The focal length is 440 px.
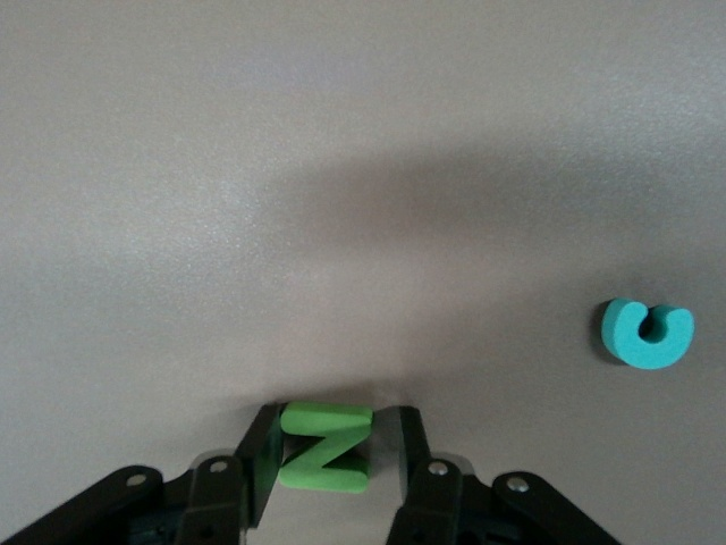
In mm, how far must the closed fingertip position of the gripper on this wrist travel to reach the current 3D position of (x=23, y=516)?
125

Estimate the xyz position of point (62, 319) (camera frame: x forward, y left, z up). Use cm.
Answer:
(15.5, 10.8, -1.5)

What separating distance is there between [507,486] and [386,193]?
3.60 inches

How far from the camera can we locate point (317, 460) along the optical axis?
151 millimetres

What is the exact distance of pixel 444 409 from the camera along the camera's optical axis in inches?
6.10

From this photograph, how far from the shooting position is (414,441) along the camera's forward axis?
134 millimetres

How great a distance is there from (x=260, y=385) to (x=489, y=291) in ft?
0.283

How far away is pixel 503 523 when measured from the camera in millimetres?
103

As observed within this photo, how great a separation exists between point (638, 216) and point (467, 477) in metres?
0.099

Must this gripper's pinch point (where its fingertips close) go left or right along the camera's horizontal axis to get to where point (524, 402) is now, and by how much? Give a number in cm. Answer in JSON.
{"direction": "right", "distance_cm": 6.6}

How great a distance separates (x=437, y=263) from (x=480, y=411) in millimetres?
55

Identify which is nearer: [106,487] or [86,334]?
[106,487]

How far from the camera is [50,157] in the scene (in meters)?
0.146

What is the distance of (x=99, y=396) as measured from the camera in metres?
0.159

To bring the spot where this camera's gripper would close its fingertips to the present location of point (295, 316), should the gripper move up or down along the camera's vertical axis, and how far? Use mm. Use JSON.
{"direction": "up", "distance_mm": 49}

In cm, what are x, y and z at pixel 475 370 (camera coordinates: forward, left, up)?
(15.2, -3.8, -3.2)

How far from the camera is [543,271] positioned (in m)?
0.146

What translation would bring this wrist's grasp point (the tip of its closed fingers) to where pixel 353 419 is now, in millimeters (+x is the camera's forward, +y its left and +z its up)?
(-15, -6, 14)

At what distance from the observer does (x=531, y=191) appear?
0.142 meters

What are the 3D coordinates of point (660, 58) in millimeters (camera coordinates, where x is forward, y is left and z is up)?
(135, -91, 68)

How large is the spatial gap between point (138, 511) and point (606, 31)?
0.185 m

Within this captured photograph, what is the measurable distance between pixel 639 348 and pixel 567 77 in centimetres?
8.9

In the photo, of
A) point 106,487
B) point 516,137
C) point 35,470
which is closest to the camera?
point 106,487

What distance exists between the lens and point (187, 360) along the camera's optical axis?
156 mm

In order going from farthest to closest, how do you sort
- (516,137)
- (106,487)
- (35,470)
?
1. (35,470)
2. (516,137)
3. (106,487)

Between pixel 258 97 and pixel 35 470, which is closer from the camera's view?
pixel 258 97
